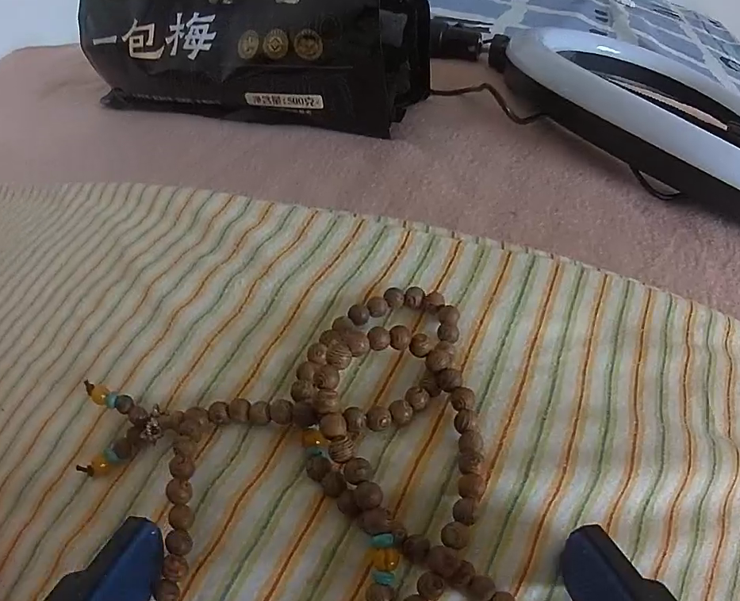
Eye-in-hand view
Query: What is the distance between the camera and the beads @ <355, 488>, in metres?
Result: 0.116 meters
Query: Tell me the distance from the viewpoint to the striped towel @ <712, 384>. In metres, please.
Result: 0.135 meters
Query: What is the true 3D distance from the striped towel @ <712, 384> to the beads @ <355, 488>, in metres?
Result: 0.124 meters
Query: is the point at <308, 535> further away than 0.05 meters from cam
Result: Yes
Query: Next: the point at <110, 212> or the point at <262, 583>, which is closer to the camera?
Result: The point at <262, 583>
Query: Depth to the point at <190, 472>, please. In metres, please.
Result: 0.117 meters
Query: What depth would a depth sensor at the camera report for the point at <135, 476>, in metres?
Result: 0.119 meters
Query: what's the real distance the point at <308, 535> to the point at <202, 514>
In metres, please.
Result: 0.029 meters
